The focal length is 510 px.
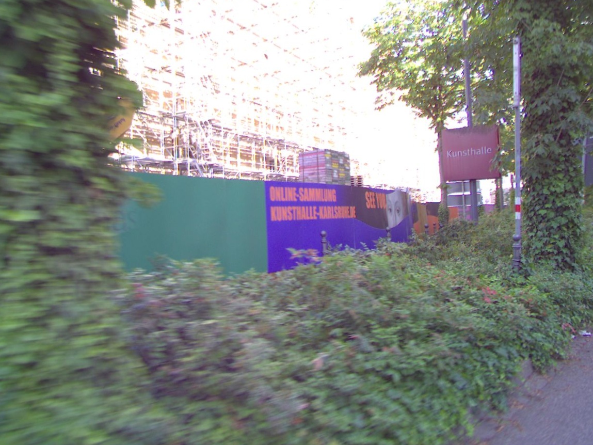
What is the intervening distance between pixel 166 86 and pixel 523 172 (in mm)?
16483

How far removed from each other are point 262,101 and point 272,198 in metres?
20.3

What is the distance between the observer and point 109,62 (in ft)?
7.48

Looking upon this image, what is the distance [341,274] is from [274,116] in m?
27.9

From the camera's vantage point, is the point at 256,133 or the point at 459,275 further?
the point at 256,133

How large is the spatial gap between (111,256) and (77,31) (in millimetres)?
4027

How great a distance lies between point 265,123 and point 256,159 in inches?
184

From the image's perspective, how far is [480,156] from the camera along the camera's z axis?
14.4 meters

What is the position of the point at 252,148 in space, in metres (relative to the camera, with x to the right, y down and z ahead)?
(-2.46, -3.92, 28.19)

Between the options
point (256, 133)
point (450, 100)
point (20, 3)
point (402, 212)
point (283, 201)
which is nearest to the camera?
point (20, 3)

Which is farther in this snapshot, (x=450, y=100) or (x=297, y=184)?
(x=450, y=100)

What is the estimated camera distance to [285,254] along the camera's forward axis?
872 cm

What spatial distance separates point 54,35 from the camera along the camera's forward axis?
1.95 metres

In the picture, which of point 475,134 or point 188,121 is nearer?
point 475,134

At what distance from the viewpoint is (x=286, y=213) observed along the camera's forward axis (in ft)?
28.6

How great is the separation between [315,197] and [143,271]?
415 cm

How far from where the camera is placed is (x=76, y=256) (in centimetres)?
534

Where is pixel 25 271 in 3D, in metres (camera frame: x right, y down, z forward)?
(-2.68, 0.47, 4.85)

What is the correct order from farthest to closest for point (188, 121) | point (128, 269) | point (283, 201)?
1. point (188, 121)
2. point (283, 201)
3. point (128, 269)

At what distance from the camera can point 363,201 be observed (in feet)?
37.0

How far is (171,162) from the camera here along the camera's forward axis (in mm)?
22701

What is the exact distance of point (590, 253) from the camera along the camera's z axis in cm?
1028

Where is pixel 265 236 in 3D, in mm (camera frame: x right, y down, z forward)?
(-513, 211, 8221)
